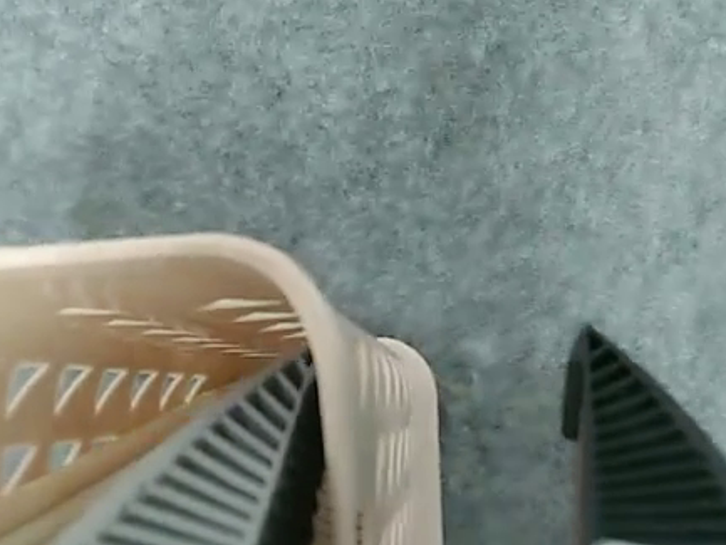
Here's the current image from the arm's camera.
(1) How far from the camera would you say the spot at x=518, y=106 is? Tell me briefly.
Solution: Roughly 27 cm from the viewpoint.
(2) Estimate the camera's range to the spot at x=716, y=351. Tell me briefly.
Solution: Approximately 24 cm.
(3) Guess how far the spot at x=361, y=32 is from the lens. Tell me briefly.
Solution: Somewhere near 28 cm.
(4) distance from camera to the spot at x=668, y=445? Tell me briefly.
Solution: 10 cm from the camera.
